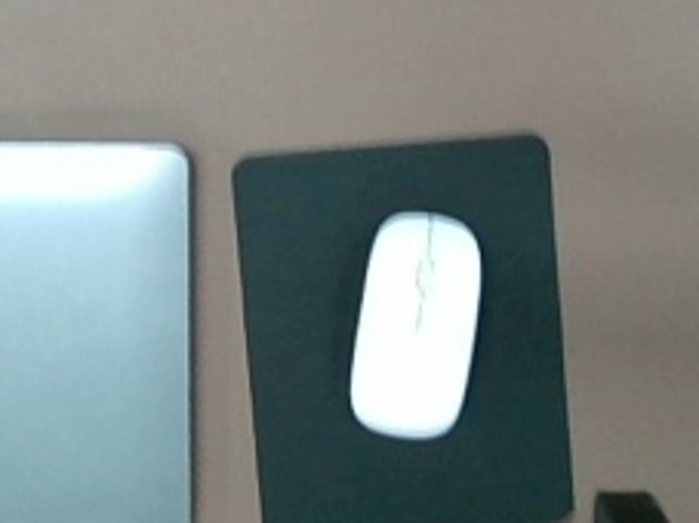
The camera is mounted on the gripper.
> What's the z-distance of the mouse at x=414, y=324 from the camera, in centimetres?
59.9 cm
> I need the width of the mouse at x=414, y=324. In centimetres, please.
5.9 cm
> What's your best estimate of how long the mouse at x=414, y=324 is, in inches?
4.6 in
